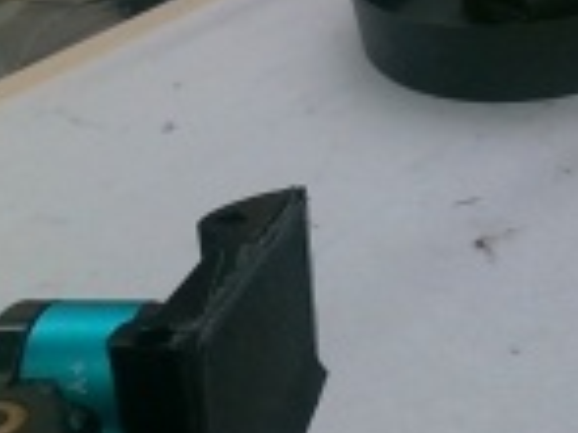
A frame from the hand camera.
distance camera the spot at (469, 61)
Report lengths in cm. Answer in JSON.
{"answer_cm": 29}
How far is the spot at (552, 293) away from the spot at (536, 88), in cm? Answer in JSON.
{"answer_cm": 10}
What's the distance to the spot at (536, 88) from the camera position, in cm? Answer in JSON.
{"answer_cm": 29}
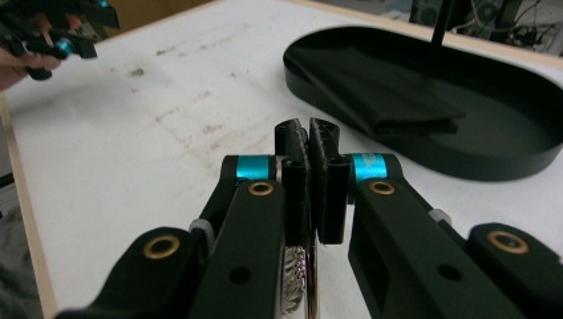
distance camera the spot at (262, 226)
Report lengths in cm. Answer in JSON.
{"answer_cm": 6}
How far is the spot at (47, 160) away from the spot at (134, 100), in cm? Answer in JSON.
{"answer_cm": 12}
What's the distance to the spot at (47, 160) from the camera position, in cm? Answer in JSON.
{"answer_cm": 31}
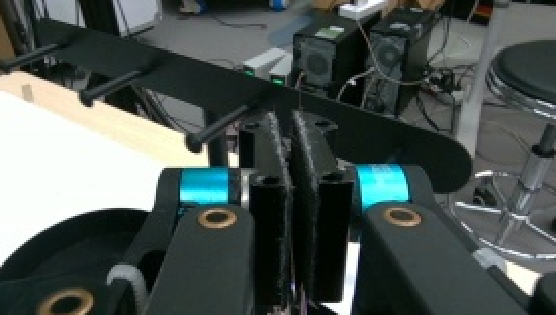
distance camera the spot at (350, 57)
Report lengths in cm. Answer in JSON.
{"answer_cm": 156}
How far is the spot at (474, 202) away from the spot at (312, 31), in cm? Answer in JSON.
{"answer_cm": 75}
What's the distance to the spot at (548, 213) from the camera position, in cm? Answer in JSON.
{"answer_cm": 125}
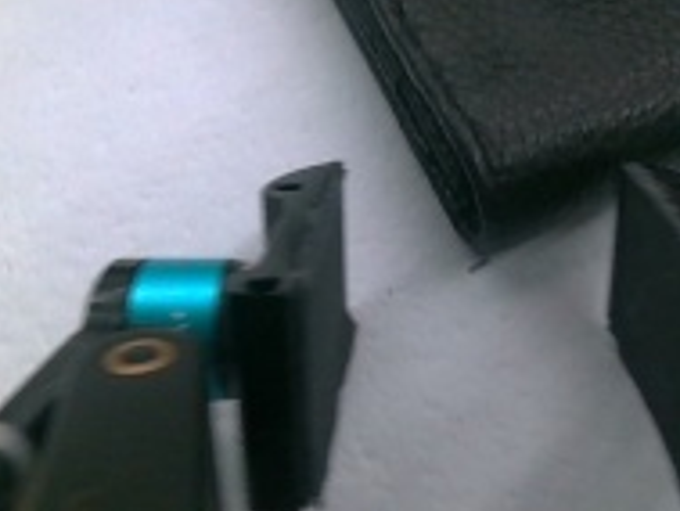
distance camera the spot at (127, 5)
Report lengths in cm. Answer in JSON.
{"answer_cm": 13}
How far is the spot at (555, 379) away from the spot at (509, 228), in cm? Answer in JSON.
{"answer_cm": 2}
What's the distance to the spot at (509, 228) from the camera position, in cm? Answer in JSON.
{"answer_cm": 11}
